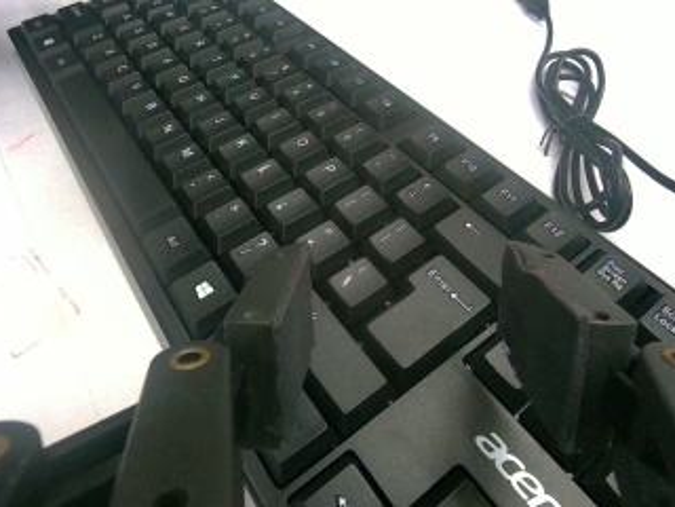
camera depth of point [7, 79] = 10 in.
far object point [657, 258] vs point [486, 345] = Point [657, 258].
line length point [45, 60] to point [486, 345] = 10 in.
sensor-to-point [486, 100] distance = 9 in.
